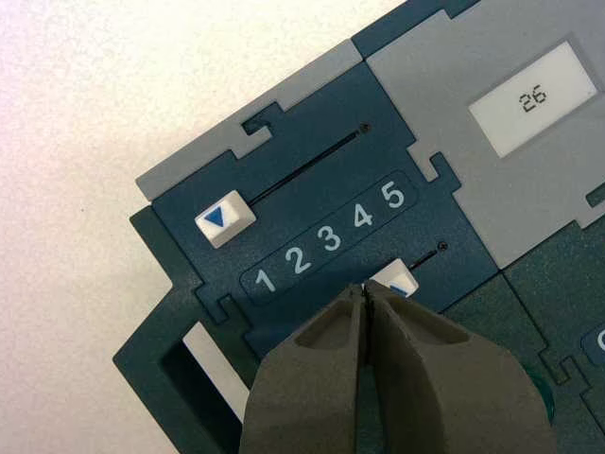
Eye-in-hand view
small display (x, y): (x=535, y=99)
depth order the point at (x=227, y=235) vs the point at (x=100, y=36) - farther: The point at (x=100, y=36)
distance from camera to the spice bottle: No spice bottle in view
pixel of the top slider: (x=222, y=218)
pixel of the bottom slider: (x=397, y=276)
